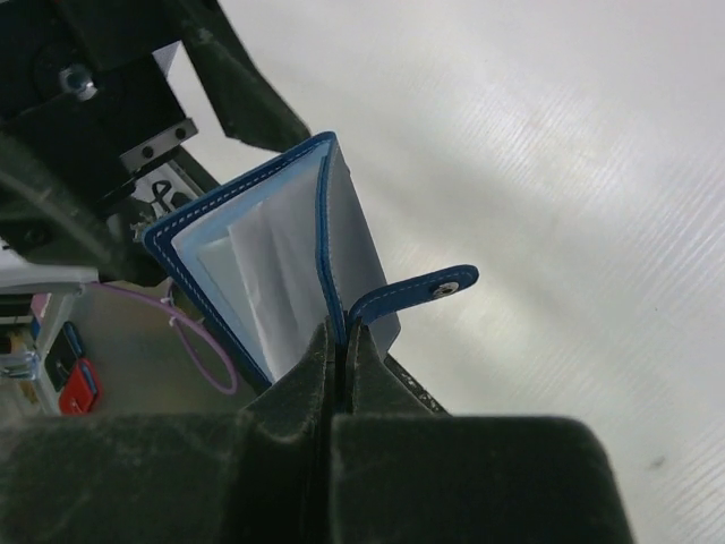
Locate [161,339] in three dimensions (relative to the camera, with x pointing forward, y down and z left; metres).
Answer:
(0.632, 0.093, 0.292)

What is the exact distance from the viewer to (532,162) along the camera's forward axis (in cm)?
35.0

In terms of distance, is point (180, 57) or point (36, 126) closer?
point (36, 126)

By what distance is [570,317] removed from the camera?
13.20 inches

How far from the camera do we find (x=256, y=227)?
5.74 inches

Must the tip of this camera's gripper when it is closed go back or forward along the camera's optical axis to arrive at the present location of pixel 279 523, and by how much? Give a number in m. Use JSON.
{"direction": "back", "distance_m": 0.098}

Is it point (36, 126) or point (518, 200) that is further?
point (518, 200)

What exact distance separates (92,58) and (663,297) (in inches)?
14.17

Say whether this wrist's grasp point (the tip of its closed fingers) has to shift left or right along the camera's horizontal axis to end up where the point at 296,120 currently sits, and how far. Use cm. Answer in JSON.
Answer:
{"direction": "left", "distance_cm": 2.4}

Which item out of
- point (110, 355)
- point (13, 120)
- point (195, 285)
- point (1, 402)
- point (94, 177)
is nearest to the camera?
point (195, 285)

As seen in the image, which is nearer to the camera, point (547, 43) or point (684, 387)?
point (684, 387)

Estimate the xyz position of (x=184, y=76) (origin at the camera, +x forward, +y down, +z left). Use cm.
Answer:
(60.6, -27.2, 25.0)

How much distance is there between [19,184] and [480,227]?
0.310m

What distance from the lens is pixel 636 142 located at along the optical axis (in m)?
0.311

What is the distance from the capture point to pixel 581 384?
1.085ft

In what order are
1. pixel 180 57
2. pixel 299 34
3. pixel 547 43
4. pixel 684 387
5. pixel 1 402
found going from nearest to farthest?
pixel 684 387 < pixel 547 43 < pixel 299 34 < pixel 180 57 < pixel 1 402

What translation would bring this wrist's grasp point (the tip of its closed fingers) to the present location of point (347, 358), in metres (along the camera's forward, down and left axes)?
(-0.039, 0.001, -0.002)

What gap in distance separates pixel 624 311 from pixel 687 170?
0.103 meters

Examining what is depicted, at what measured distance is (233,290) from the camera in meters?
0.144

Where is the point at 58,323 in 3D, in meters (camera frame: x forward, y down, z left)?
(0.813, 0.091, 0.568)

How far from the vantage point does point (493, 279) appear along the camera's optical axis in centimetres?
36.8

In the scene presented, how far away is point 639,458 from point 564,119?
0.253 meters

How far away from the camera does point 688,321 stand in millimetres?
294

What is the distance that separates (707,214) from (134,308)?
699mm

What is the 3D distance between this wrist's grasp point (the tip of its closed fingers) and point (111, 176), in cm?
14.8

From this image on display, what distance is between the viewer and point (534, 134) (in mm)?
350

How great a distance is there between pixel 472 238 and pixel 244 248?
26.9 cm
